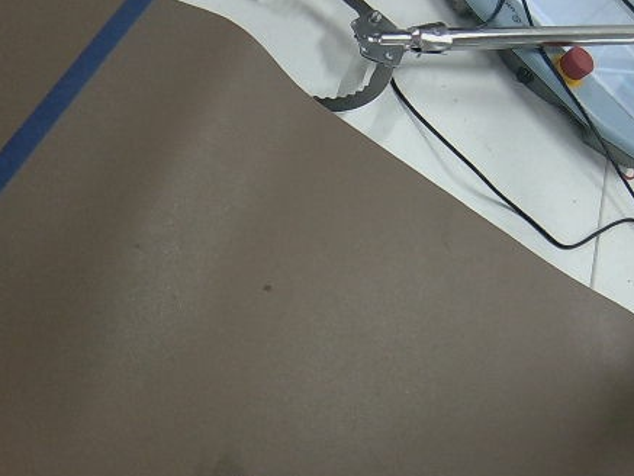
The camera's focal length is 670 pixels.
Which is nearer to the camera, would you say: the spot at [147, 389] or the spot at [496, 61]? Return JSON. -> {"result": "spot at [147, 389]"}
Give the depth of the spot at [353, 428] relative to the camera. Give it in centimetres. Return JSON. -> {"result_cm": 29.6}
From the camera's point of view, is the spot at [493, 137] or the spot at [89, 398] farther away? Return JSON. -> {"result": "spot at [493, 137]"}
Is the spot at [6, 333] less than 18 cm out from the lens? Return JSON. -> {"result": false}
